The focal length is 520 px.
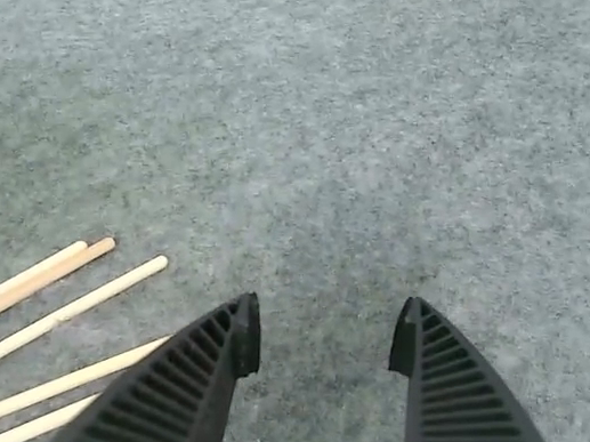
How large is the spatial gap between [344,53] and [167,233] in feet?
0.454

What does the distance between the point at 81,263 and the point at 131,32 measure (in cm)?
15.1

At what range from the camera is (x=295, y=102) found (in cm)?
25.9

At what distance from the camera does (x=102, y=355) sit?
0.620 ft

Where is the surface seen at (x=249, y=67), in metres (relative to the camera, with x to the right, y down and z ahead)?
(-0.024, -0.081, 0.274)

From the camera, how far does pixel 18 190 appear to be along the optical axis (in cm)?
23.2

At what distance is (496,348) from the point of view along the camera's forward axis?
18.6cm

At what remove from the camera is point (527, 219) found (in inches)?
8.46

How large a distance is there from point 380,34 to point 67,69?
0.558 feet

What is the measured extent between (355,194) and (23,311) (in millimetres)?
141

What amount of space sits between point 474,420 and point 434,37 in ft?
0.777

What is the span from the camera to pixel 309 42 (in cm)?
28.3

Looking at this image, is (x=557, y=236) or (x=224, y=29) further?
(x=224, y=29)

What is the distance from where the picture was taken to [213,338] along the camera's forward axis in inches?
4.63

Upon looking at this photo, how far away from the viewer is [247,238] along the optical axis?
0.705 ft

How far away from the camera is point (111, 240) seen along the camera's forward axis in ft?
0.702

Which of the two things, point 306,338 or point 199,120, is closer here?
point 306,338

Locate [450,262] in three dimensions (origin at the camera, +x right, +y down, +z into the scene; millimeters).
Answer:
(61, 16, 206)

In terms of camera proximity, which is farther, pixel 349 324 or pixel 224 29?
pixel 224 29

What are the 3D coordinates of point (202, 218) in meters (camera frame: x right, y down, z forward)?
(-0.040, -0.001, 0.221)

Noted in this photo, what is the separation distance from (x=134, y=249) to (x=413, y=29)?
0.191 metres
